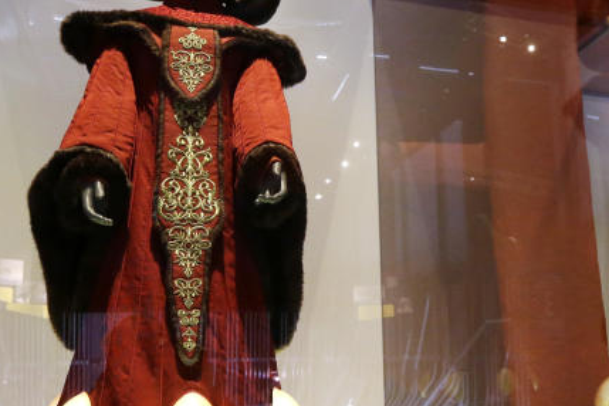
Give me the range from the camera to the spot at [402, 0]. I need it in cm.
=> 286.8
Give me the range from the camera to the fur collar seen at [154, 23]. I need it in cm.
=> 199.5
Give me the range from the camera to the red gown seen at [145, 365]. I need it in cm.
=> 179.1
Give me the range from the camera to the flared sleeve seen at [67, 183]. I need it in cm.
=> 175.8
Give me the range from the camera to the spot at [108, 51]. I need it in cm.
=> 196.7
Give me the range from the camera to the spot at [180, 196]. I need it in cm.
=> 188.6
